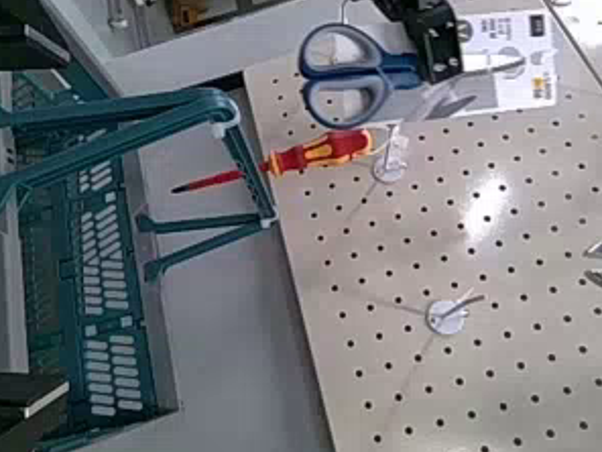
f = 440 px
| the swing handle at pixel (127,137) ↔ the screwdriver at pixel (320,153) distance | 24.8 centimeters |
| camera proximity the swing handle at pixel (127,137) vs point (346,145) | the swing handle at pixel (127,137) |
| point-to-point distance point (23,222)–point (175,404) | 22.7 centimeters |
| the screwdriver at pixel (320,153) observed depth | 42.9 centimeters |
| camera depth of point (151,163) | 58.1 centimeters |
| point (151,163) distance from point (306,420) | 37.3 centimeters |
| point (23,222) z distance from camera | 40.4 centimeters |
